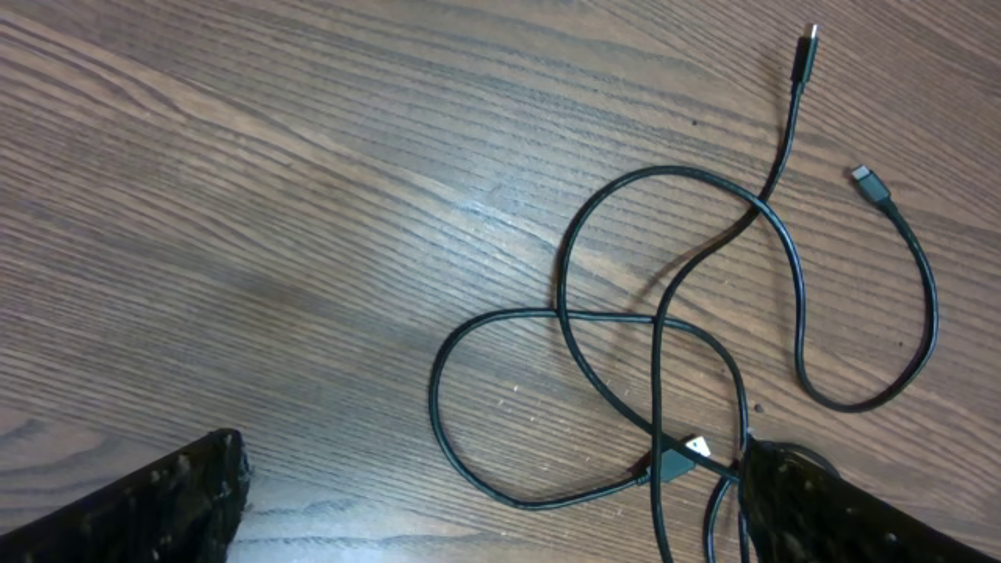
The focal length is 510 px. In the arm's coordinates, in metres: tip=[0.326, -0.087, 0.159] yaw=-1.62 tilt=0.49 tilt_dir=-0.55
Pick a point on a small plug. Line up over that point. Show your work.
Small plug: at (807, 44)
Spot straight below the gripper: (416, 337)
Error right in the picture ≈ 0.226 m
Error up in the picture ≈ 0.170 m
Picture right, in the arm's axes = (cos(yaw), sin(yaw)) = (cos(-1.62), sin(-1.62)) = (-0.049, -0.999)
Picture up, in the arm's axes = (-sin(yaw), cos(yaw)) = (0.999, -0.049)
Move = error right × picture right + error up × picture up = 0.226 × (-0.049, -0.999) + 0.170 × (0.999, -0.049) = (0.159, -0.234) m
Target = tip + move = (0.326, -0.087) + (0.159, -0.234) = (0.485, -0.321) m
Length of the move = √(0.159² + (-0.234)²) = 0.283 m
Lined up before moving (within 0.02 m)? 0.283 ≥ 0.02, so no
